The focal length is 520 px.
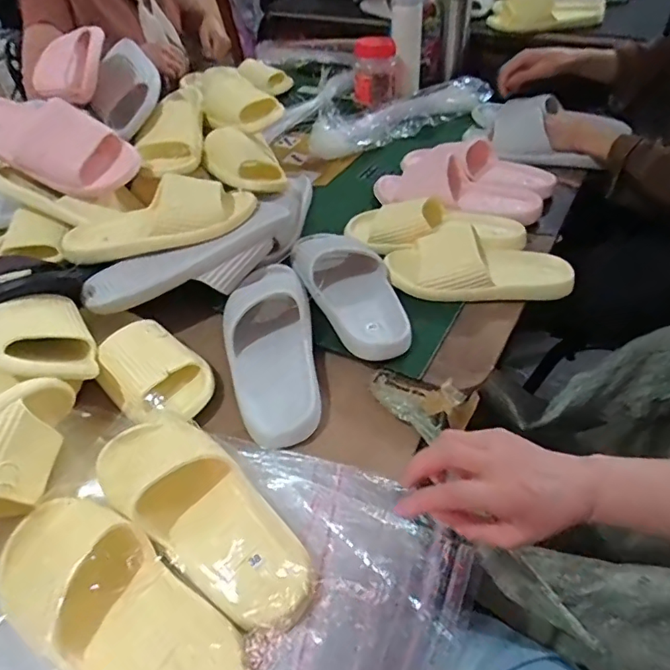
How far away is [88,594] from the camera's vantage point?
15.66 inches

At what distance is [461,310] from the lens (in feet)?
2.16

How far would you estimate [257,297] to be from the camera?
0.62 m

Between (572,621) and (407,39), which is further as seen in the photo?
(407,39)

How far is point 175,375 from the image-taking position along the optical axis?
584 millimetres

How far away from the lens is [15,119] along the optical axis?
2.332ft

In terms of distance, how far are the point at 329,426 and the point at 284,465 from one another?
69 mm

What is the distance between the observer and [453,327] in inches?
24.72

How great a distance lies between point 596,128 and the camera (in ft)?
3.23

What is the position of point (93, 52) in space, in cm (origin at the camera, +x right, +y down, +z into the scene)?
(-33.7, -39.4, 73.0)

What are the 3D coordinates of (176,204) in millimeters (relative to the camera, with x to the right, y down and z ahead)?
(-203, -167, 671)

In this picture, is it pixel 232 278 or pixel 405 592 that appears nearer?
pixel 405 592

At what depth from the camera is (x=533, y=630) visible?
0.63 meters

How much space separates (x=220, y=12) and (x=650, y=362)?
6.080 ft

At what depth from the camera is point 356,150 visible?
98.9 cm

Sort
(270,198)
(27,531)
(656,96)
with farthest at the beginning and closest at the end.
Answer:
(656,96), (270,198), (27,531)

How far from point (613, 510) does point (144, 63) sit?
0.84 meters

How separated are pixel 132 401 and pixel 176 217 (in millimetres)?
247

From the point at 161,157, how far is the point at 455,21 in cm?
80.9

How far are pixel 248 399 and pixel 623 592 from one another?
1.399ft

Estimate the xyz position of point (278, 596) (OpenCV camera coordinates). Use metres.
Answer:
(-0.045, 0.209, 0.420)

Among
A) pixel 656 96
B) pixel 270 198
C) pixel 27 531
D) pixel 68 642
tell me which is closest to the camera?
pixel 68 642

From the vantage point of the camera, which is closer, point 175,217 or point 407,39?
point 175,217
